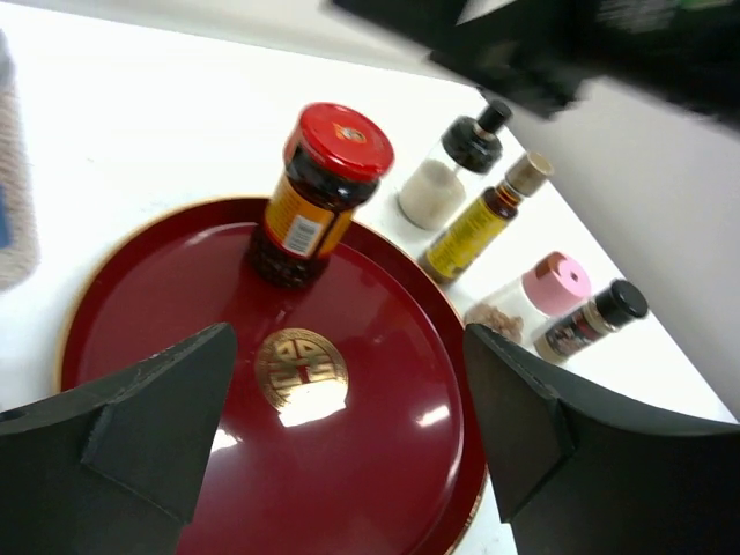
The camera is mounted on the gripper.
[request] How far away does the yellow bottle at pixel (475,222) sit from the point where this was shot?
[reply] 39.6 cm
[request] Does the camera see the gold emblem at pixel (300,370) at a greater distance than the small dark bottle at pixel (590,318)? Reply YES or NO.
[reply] NO
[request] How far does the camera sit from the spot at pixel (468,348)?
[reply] 14.6 cm
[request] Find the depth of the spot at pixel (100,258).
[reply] 31.2 cm
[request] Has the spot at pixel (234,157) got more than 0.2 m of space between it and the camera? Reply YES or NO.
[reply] YES
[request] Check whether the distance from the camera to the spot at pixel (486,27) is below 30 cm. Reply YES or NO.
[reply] YES
